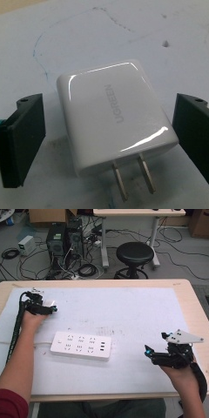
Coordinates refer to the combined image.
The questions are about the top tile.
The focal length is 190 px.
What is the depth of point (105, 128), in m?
0.09
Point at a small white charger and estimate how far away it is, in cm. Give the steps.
Location: (115, 115)
Edges: (70, 142), (168, 120)
Apparent span = √((168 − 70)² + (142 − 120)²) = 100 px
True span ≈ 4.6 cm
Distance = focal length × true span ÷ apparent span = 190 × 4.6 ÷ 100 = 8.7 cm
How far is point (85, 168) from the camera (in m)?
0.08
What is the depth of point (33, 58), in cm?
13.7
